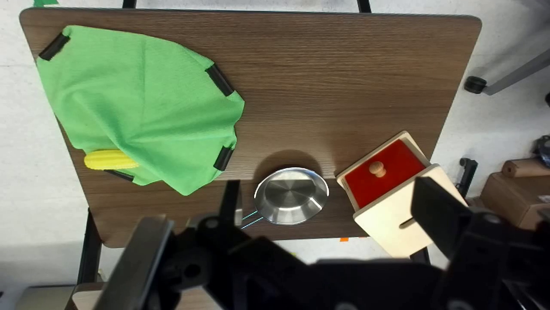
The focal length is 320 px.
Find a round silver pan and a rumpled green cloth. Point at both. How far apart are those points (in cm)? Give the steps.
Round silver pan: at (291, 195), depth: about 59.7 cm
Rumpled green cloth: at (158, 103), depth: about 46.1 cm
Difference in the image plane: about 25.2 cm
Depth difference = 59.7 - 46.1 = 13.6 cm
Distance = sqrt(difference in the image plane^2 + depth difference^2) = sqrt(25.2^2 + 13.6^2) = 28.6 cm
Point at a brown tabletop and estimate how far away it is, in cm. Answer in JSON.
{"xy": [344, 82], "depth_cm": 46.9}
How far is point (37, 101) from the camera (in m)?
1.096
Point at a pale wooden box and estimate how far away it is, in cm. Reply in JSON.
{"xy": [397, 200], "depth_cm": 45.9}
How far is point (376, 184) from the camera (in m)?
0.488
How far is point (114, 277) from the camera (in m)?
0.087
